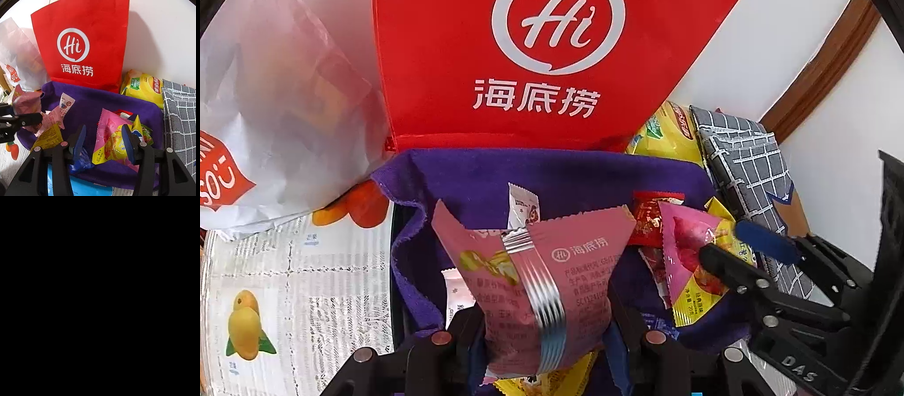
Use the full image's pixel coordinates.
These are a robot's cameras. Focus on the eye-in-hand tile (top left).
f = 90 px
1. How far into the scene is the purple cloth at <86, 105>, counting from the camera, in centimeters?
25.1 centimeters.
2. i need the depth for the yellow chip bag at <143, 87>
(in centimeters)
23.7 centimeters.
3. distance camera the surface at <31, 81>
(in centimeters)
26.5 centimeters.
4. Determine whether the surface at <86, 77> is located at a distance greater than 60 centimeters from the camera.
No.
